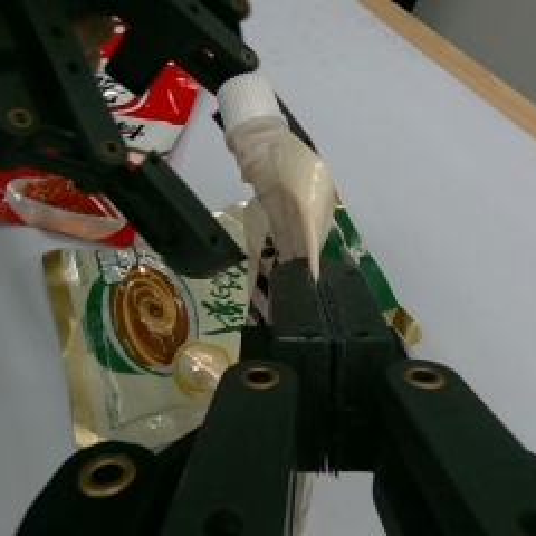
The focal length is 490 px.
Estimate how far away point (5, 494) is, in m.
0.201
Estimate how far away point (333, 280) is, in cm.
9.5
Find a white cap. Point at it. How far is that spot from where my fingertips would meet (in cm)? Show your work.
Where the fingertips would meet: pixel (307, 295), depth ≈ 11.2 cm
White cap: pixel (244, 94), depth ≈ 16.0 cm
Forward = object depth − fingertip depth = 16.0 − 11.2 = 4.8 cm
Right of the fingertips ≈ -1.7 cm
Down from the fingertips ≈ -6.4 cm
Total distance = √(forward² + right² + down²) = √(4.8² + (-1.7)² + (-6.4)²) = 8.2 cm
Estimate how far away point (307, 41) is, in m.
0.479
